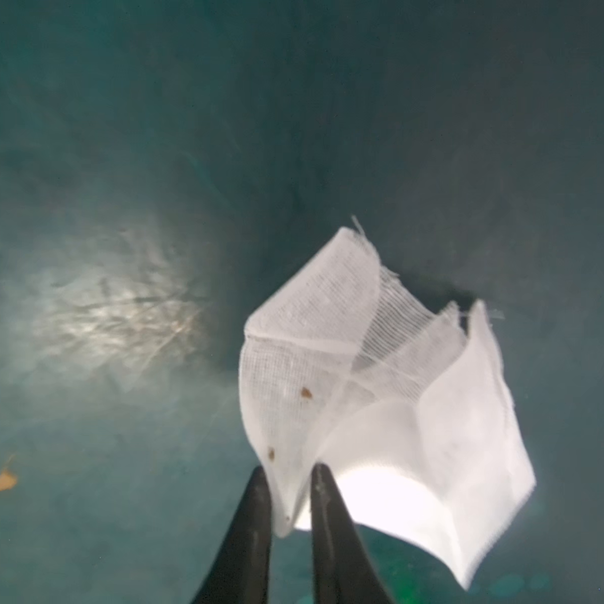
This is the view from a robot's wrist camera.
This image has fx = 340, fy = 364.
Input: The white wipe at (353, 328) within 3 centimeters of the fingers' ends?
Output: No.
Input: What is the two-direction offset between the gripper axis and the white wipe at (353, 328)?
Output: 2.1 centimeters right, 3.2 centimeters up.
